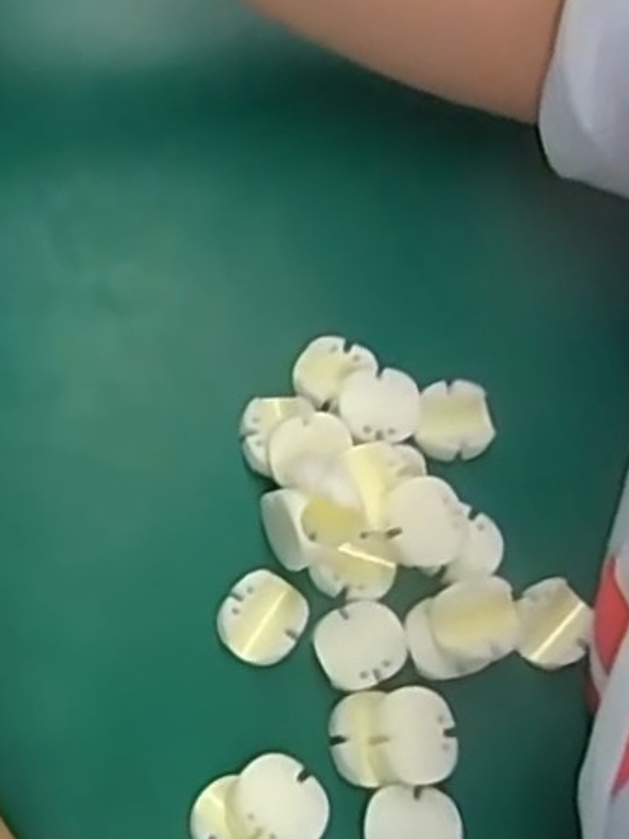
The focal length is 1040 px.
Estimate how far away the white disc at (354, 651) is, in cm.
32.0
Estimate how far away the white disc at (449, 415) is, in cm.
34.9
